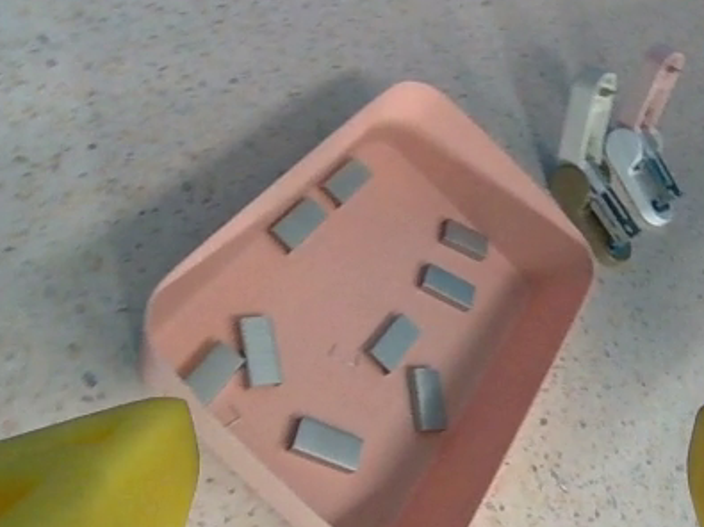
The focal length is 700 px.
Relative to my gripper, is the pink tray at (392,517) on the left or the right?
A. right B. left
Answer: B
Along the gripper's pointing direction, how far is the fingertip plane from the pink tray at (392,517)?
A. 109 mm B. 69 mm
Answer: A
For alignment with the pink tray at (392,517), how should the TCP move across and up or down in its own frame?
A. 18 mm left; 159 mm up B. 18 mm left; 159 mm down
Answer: B
